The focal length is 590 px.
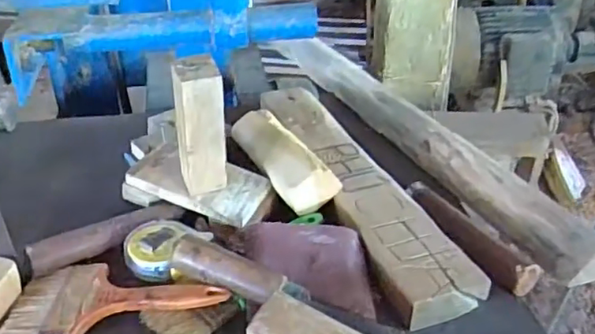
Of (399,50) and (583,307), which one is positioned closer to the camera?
(399,50)

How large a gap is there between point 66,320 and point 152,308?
7.1cm

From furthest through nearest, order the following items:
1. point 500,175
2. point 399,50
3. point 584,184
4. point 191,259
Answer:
point 584,184
point 399,50
point 500,175
point 191,259

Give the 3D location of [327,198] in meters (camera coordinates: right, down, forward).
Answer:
(0.029, 0.031, 0.594)

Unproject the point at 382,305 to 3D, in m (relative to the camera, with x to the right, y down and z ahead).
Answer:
(0.073, 0.121, 0.525)

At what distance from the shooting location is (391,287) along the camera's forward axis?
0.508 meters

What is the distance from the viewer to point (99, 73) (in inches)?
40.05

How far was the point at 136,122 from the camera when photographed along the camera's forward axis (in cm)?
76.1

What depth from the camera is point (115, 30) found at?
0.430 metres

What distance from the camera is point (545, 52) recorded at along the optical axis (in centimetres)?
152.4

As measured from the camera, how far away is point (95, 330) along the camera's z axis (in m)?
0.484

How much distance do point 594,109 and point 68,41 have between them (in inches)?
79.88

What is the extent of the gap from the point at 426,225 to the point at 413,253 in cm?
4.5

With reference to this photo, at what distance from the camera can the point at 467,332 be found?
502mm

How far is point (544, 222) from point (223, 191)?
306 millimetres

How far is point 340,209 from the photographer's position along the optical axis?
0.588 m

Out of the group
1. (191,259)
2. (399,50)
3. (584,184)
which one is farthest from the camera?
(584,184)

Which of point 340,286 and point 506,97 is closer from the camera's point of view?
point 340,286

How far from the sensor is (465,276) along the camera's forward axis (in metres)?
0.501

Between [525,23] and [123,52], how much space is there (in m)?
1.008

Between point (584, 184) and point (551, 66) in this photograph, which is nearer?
point (551, 66)

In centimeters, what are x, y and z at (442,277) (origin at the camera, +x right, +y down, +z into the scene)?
(11.9, 9.2, 50.0)
